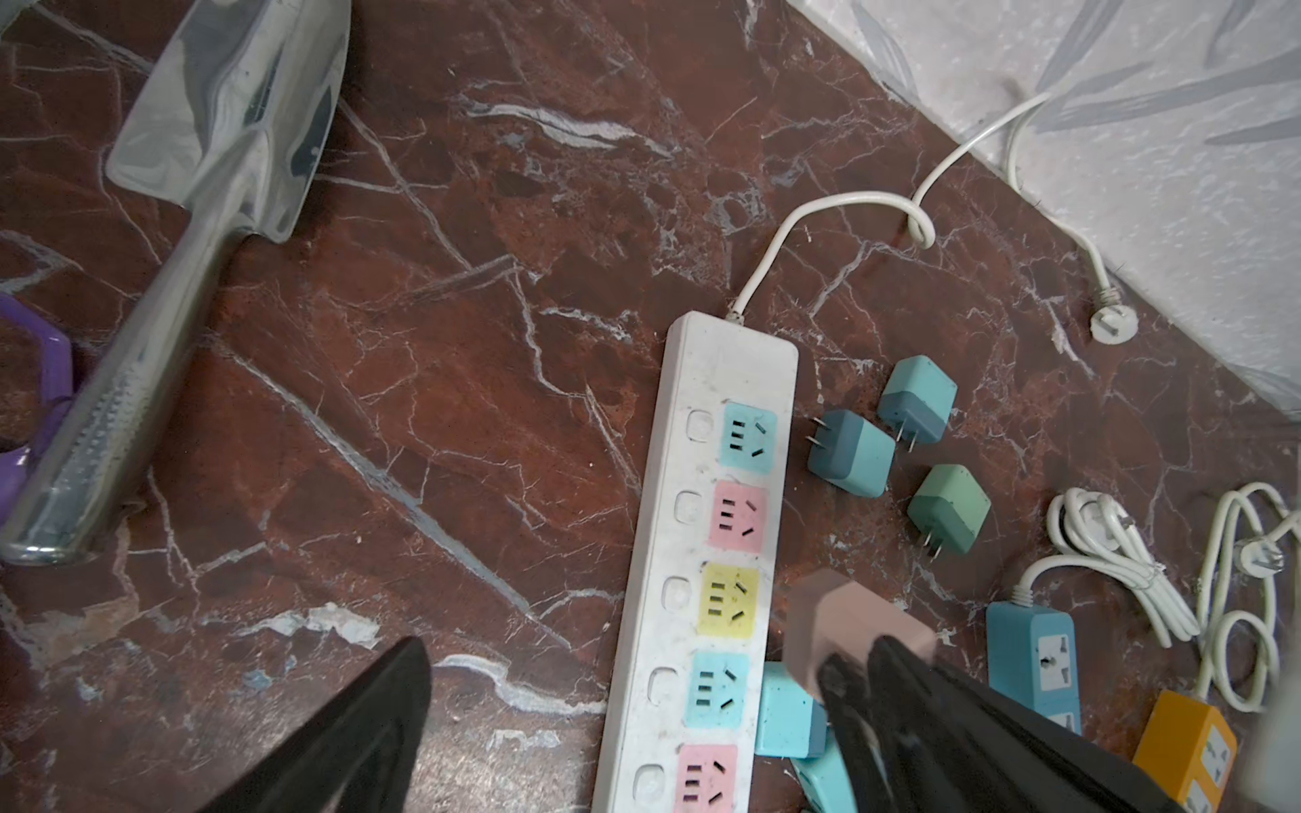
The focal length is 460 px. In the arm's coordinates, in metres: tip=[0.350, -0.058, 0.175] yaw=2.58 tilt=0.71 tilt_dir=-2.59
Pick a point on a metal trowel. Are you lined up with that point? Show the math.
Metal trowel: pixel (219, 145)
Going straight down, the gripper lands at: (540, 550)
Gap right in the image ≈ -0.151 m
Gap up in the image ≈ 0.174 m
Image right, in the arm's axes = (cos(yaw), sin(yaw)) = (cos(2.58), sin(2.58)) = (-0.846, 0.533)
Image up, in the arm's axes = (-sin(yaw), cos(yaw)) = (-0.533, -0.846)
Move = gap right · image right + gap up · image up = -0.151 · (-0.846, 0.533) + 0.174 · (-0.533, -0.846) = (0.035, -0.228) m
New position = tip + move = (0.350, -0.058) + (0.035, -0.228) = (0.385, -0.286) m
Length of the move = √(0.035² + (-0.228)²) = 0.231 m
Lined up (within 0.02 m)? 0.231 ≥ 0.02, so no
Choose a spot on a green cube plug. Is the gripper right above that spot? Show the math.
Green cube plug: pixel (951, 503)
Going straight down, the gripper lands at: (540, 550)
Gap right in the image ≈ 0.275 m
Gap up in the image ≈ 0.019 m
Image right, in the arm's axes = (cos(yaw), sin(yaw)) = (cos(2.58), sin(2.58)) = (-0.846, 0.533)
Image up, in the arm's axes = (-sin(yaw), cos(yaw)) = (-0.533, -0.846)
Move = gap right · image right + gap up · image up = 0.275 · (-0.846, 0.533) + 0.019 · (-0.533, -0.846) = (-0.243, 0.131) m
New position = tip + move = (0.350, -0.058) + (-0.243, 0.131) = (0.107, 0.073) m
Length of the move = √((-0.243)² + 0.131²) = 0.276 m
Lined up (within 0.02 m)? 0.276 ≥ 0.02, so no
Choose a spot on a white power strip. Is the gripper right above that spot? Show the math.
White power strip: pixel (693, 631)
Going straight down, the gripper lands at: (540, 550)
Gap right in the image ≈ 0.076 m
Gap up in the image ≈ -0.038 m
Image right, in the arm's axes = (cos(yaw), sin(yaw)) = (cos(2.58), sin(2.58)) = (-0.846, 0.533)
Image up, in the arm's axes = (-sin(yaw), cos(yaw)) = (-0.533, -0.846)
Move = gap right · image right + gap up · image up = 0.076 · (-0.846, 0.533) + (-0.038) · (-0.533, -0.846) = (-0.044, 0.073) m
New position = tip + move = (0.350, -0.058) + (-0.044, 0.073) = (0.306, 0.015) m
Length of the move = √((-0.044)² + 0.073²) = 0.085 m
Lined up (within 0.02 m)? 0.085 ≥ 0.02, so no
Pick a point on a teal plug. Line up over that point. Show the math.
Teal plug: pixel (851, 455)
Going straight down, the gripper lands at: (540, 550)
Gap right in the image ≈ 0.189 m
Gap up in the image ≈ 0.049 m
Image right, in the arm's axes = (cos(yaw), sin(yaw)) = (cos(2.58), sin(2.58)) = (-0.846, 0.533)
Image up, in the arm's axes = (-sin(yaw), cos(yaw)) = (-0.533, -0.846)
Move = gap right · image right + gap up · image up = 0.189 · (-0.846, 0.533) + 0.049 · (-0.533, -0.846) = (-0.186, 0.059) m
New position = tip + move = (0.350, -0.058) + (-0.186, 0.059) = (0.164, 0.001) m
Length of the move = √((-0.186)² + 0.059²) = 0.195 m
Lined up before moving (within 0.02 m)? 0.195 ≥ 0.02, so no
